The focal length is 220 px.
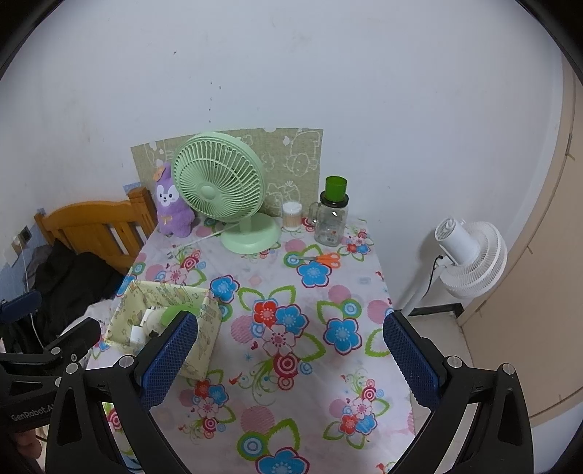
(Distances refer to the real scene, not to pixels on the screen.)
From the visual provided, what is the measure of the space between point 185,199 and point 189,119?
0.241 m

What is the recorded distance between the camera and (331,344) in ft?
1.349

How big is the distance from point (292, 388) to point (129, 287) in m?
0.385

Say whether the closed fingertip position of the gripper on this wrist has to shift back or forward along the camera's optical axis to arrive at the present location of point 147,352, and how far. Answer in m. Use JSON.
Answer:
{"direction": "back", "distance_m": 0.057}

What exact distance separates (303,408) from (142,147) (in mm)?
803

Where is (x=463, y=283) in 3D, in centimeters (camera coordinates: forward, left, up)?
(55.9, -56.0, -11.0)

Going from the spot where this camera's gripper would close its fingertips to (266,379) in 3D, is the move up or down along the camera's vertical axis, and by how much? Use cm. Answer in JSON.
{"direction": "down", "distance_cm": 20.0}

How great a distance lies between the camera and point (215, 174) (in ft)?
1.275

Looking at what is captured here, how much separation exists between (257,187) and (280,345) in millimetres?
313

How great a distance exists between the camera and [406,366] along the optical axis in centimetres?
8.0

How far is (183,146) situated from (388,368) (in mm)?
598

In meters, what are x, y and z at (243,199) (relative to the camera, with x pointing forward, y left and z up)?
(0.435, 0.093, 0.101)

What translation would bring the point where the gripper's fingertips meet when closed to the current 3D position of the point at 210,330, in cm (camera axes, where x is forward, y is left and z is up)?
(25.3, 14.8, -11.4)

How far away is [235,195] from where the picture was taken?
0.425 metres

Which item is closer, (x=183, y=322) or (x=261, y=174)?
(x=183, y=322)

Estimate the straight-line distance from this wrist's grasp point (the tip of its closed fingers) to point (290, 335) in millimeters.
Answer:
328

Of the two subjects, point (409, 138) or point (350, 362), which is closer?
point (350, 362)

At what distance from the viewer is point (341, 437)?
0.899 feet

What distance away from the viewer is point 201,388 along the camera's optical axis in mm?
339

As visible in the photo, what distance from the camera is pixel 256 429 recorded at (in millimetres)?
289

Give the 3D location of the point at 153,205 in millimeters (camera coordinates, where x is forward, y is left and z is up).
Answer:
(679, 481, 157)

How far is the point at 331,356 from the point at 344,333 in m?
0.059

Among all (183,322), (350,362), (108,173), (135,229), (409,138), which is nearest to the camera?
(183,322)

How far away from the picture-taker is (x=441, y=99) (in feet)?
1.383

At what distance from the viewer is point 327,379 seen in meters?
0.359

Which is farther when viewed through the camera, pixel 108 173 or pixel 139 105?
pixel 108 173

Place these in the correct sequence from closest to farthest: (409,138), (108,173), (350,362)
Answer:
(350,362)
(409,138)
(108,173)
